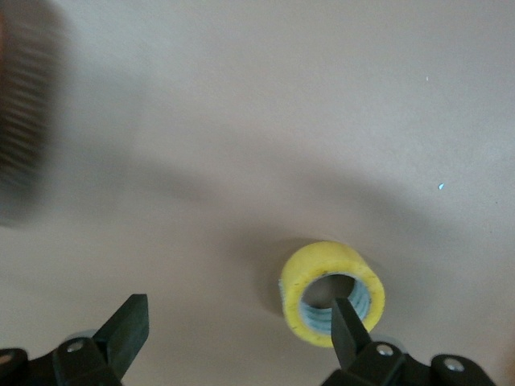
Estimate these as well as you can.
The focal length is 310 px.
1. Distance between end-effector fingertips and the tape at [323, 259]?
18.1 centimeters.
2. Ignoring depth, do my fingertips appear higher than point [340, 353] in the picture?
Yes.
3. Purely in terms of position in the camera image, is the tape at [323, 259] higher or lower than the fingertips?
Higher.
